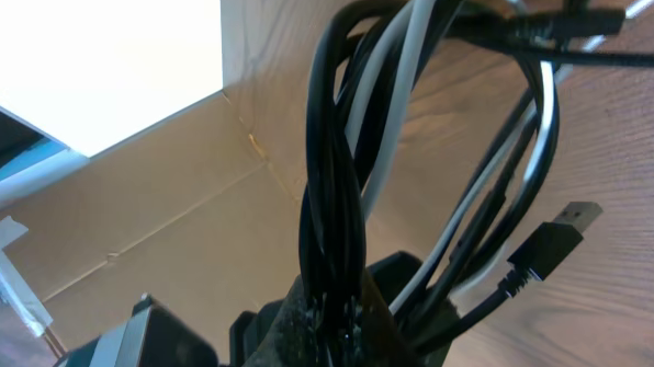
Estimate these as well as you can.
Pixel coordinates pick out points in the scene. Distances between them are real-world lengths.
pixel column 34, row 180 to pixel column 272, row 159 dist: 50 cm
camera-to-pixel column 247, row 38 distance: 55 cm
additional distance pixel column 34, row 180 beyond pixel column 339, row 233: 65 cm
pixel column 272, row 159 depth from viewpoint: 87 cm
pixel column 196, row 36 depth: 62 cm
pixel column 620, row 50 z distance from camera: 16 cm
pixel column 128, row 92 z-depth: 66 cm
